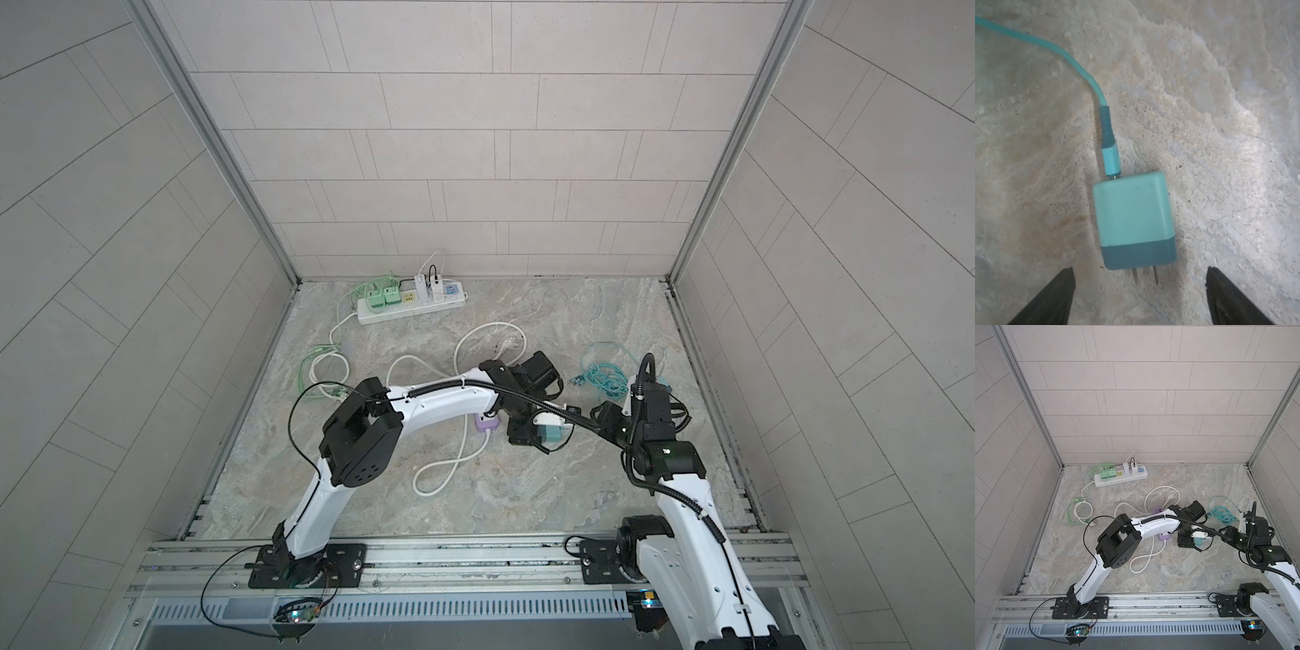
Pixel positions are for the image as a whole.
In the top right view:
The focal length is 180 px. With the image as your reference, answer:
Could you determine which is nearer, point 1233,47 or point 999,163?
point 1233,47

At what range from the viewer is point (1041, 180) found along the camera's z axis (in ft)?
0.419

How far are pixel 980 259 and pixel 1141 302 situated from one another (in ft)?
0.415

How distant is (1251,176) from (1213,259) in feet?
0.180

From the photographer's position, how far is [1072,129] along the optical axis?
0.404 ft

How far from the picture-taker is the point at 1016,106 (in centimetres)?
12.8

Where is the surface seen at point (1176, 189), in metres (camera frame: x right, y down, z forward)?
(0.025, 0.017, 0.116)

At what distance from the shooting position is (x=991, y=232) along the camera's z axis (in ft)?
0.444

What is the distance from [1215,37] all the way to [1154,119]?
0.056 m

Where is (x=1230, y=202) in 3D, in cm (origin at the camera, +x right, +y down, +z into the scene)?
(5.8, 2.4, 11.1)

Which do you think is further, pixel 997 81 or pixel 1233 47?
pixel 997 81

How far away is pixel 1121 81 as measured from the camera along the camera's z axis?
0.117 m

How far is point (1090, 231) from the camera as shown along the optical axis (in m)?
0.124

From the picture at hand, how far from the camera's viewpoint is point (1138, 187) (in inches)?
3.72

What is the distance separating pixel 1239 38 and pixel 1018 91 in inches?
5.58

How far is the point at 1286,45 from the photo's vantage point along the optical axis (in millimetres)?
104

